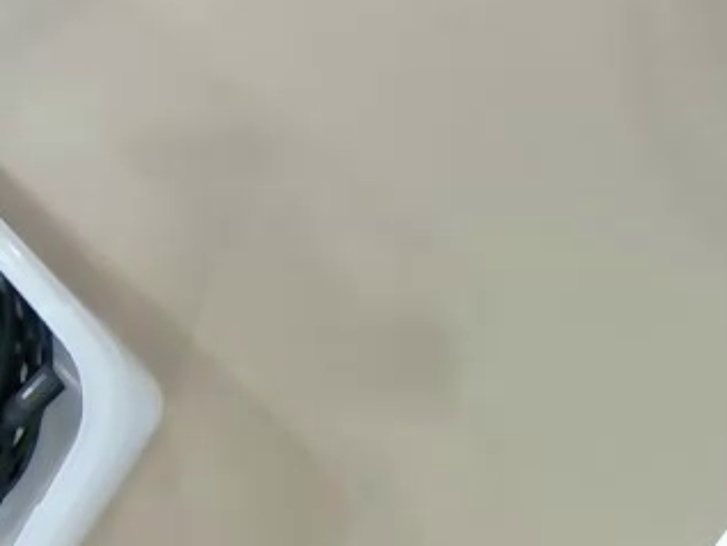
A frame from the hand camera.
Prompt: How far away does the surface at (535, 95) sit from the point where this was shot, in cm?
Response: 42.0 centimeters

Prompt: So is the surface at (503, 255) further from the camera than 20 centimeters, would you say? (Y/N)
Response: Y

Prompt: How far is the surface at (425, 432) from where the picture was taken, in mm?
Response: 401 millimeters

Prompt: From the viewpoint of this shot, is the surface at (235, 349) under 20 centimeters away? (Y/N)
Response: N

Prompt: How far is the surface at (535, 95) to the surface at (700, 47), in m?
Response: 0.095 meters

